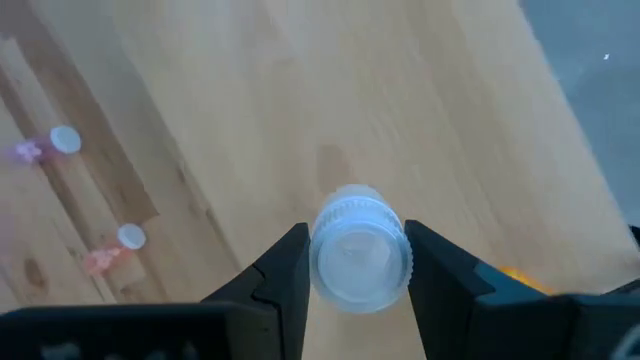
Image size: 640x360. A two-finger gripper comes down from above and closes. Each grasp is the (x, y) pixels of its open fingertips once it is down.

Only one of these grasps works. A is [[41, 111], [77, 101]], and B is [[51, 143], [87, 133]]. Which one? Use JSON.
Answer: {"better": "B", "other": "misses"}

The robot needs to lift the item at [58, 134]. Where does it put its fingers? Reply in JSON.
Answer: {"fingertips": [[54, 149], [89, 137]]}

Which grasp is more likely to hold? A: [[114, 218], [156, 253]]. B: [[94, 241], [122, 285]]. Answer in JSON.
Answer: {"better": "A", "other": "misses"}

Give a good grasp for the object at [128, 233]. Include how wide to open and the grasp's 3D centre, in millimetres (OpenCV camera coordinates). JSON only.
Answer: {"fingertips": [[123, 211], [149, 257]], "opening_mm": 53, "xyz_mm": [-194, 54, 327]}

